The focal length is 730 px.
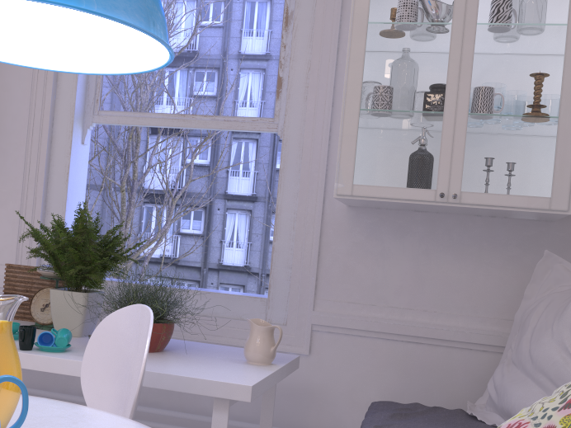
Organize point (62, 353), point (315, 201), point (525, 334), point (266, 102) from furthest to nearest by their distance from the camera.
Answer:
1. point (266, 102)
2. point (315, 201)
3. point (525, 334)
4. point (62, 353)

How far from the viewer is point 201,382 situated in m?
2.15

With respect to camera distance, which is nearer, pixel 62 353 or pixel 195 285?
pixel 62 353

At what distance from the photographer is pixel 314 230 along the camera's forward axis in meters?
3.13

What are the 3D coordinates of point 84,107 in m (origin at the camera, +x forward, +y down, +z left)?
(3.55, -0.52, 0.98)

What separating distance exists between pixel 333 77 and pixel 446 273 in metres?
0.95

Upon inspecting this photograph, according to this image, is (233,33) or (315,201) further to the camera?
(233,33)

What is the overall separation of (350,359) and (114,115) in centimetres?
162

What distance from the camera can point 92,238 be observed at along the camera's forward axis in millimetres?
2721

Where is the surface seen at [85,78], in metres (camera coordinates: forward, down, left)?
(3.54, -0.66, 0.97)

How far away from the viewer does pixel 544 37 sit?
2.62 m

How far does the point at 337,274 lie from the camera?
122 inches

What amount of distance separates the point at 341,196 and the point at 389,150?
0.24m

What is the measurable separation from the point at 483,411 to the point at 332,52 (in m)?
1.58

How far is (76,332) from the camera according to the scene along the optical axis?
2.73 meters

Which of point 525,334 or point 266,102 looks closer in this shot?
point 525,334

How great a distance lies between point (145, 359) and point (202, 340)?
1485 millimetres

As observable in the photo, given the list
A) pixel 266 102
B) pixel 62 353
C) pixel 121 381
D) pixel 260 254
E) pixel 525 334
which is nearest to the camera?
pixel 121 381

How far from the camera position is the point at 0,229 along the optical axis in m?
3.47

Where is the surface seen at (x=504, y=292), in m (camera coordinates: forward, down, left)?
(2.96, 0.32, -0.88)

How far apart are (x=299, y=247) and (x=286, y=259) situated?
0.09 metres

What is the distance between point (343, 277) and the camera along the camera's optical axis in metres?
3.10

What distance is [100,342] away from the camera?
6.72 ft
